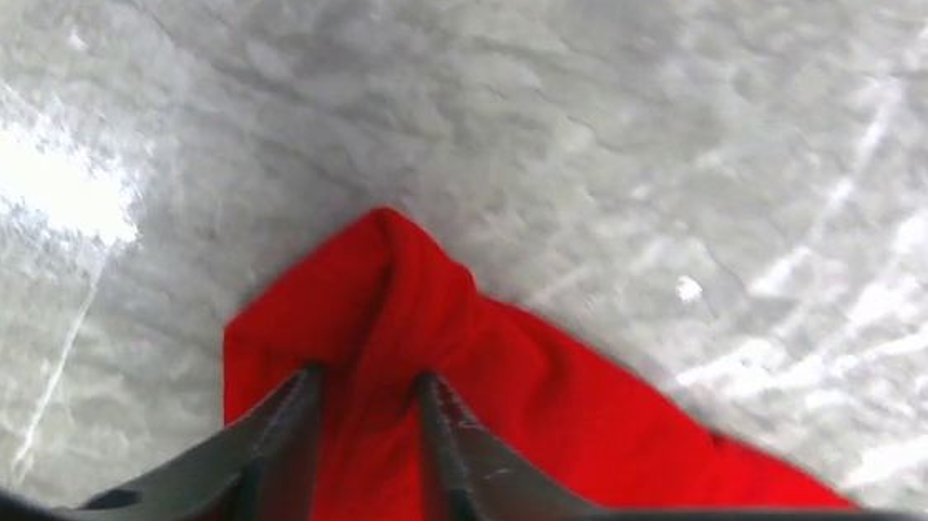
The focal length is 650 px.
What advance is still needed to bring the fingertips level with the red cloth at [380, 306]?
0.016 metres ahead.
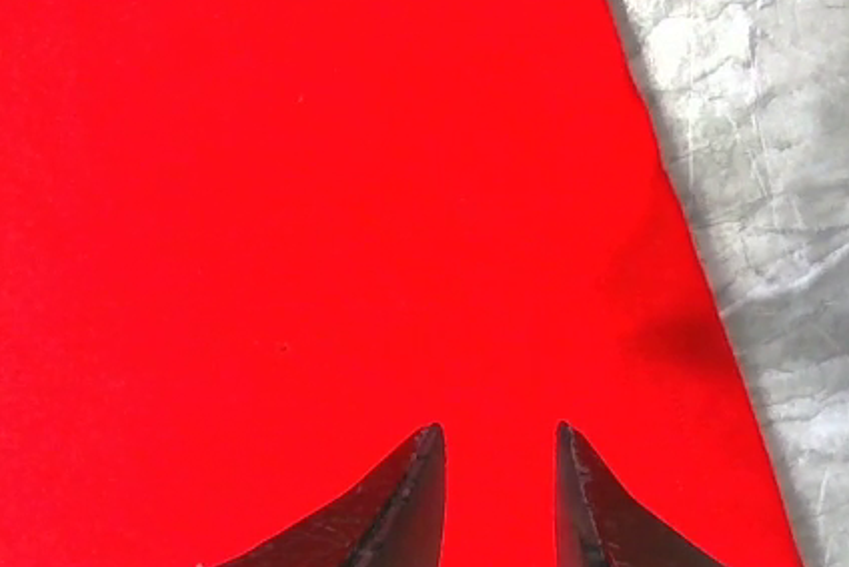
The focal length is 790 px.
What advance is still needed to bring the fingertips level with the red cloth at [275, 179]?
0.069 metres ahead.
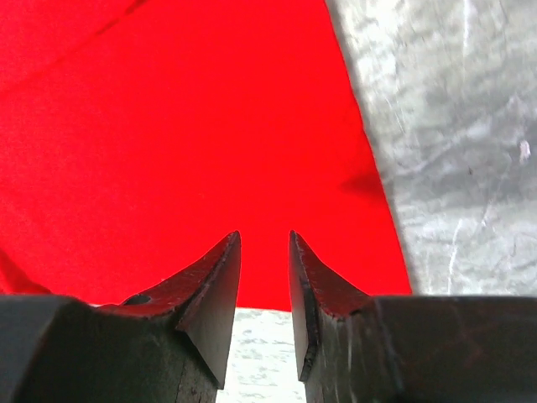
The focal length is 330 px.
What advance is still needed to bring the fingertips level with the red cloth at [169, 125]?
0.079 metres ahead.
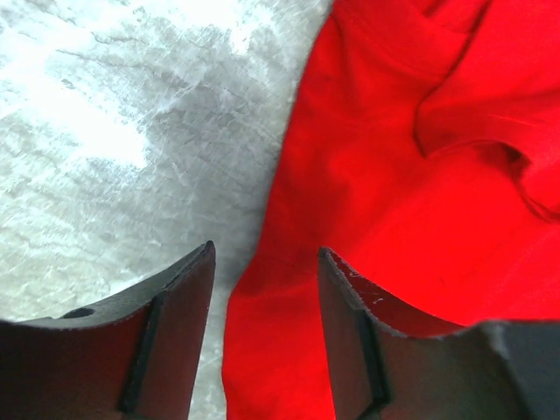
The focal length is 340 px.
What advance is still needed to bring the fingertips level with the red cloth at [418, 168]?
0.049 metres ahead.
